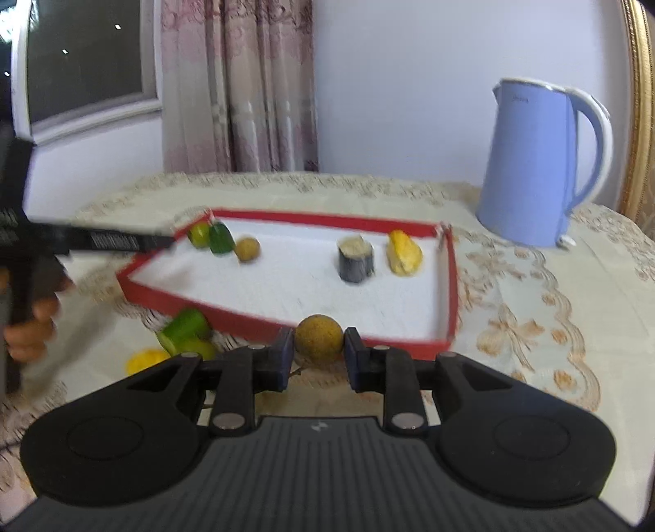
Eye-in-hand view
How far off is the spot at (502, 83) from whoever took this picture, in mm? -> 325
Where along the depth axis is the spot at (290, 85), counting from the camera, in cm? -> 110.0
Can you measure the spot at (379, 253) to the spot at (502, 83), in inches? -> 12.3
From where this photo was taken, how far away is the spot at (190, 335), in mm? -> 215
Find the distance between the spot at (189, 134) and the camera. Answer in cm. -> 91.8
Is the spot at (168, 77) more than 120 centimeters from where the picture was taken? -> no
